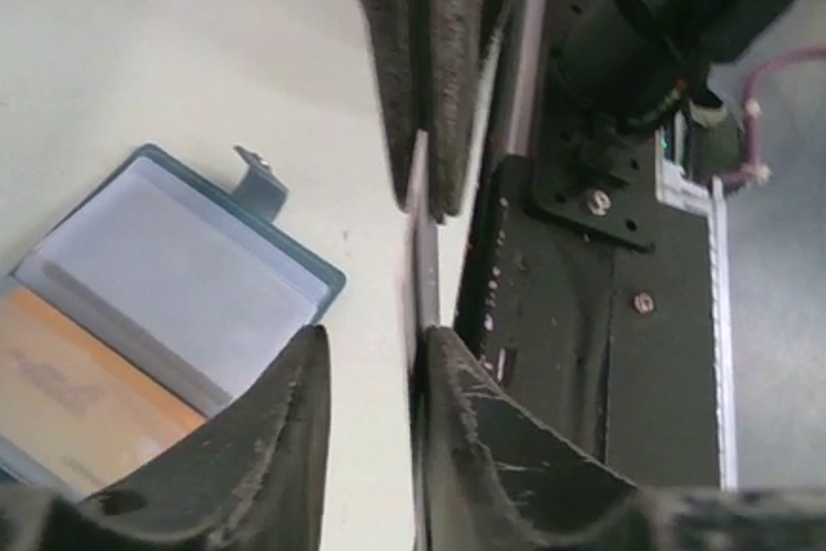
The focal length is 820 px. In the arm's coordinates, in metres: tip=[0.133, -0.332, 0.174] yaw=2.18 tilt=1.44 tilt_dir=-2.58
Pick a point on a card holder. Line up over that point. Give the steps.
Card holder: at (141, 316)
Going straight down, the gripper lands at: (230, 534)
Error right in the image ≈ -0.042 m
Error up in the image ≈ 0.073 m
Image right, in the arm's axes = (cos(yaw), sin(yaw)) = (cos(2.18), sin(2.18)) = (-0.572, 0.820)
Image up, in the arm's axes = (-sin(yaw), cos(yaw)) = (-0.820, -0.572)
Move = error right × image right + error up × image up = -0.042 × (-0.572, 0.820) + 0.073 × (-0.820, -0.572) = (-0.036, -0.076) m
Target = tip + move = (0.133, -0.332) + (-0.036, -0.076) = (0.097, -0.408) m
Length of the move = √((-0.036)² + (-0.076)²) = 0.084 m
Lined up before the move (within 0.02 m)? 0.084 ≥ 0.02, so no
